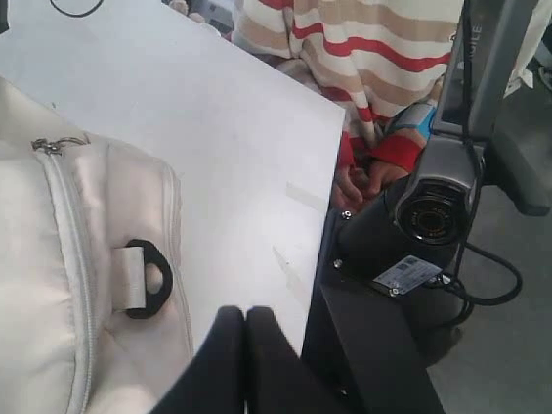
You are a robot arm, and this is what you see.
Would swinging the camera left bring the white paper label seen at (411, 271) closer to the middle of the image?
no

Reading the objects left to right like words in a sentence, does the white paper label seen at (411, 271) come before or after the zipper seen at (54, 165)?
after

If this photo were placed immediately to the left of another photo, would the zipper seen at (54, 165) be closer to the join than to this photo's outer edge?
no

